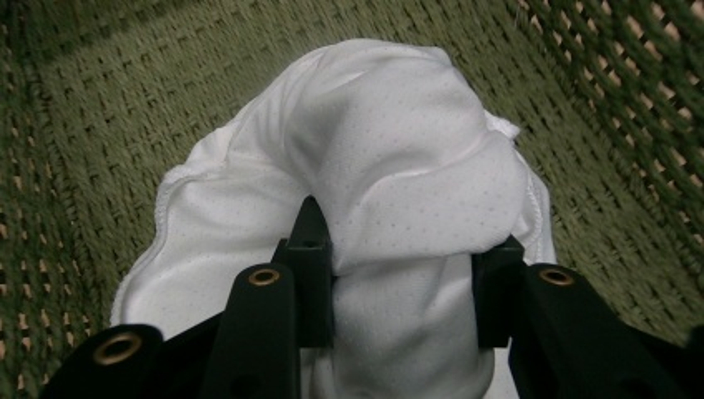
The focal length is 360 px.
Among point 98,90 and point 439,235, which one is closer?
point 439,235

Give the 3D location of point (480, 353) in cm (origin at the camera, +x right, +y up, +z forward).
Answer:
(3.0, -3.5, 8.2)

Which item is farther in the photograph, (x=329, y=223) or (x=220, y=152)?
(x=220, y=152)

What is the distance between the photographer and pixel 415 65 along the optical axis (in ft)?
0.282

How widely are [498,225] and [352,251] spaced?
0.032 metres

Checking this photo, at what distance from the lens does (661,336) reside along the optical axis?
151mm

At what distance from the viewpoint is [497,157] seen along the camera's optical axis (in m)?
0.083

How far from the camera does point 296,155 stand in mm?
98

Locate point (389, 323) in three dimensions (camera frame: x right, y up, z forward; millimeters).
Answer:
(8, -27, 77)

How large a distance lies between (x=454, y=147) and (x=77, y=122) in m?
0.186

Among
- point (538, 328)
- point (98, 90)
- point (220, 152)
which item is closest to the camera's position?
point (538, 328)

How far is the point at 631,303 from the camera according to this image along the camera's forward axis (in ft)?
0.508

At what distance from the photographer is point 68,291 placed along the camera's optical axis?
5.97 inches

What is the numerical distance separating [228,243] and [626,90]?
7.11 inches

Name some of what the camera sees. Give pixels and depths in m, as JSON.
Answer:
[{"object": "white cloth", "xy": [399, 157], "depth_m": 0.081}]

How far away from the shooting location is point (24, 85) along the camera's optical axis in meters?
0.173

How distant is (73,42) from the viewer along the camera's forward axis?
0.185m

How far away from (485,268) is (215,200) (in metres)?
0.086
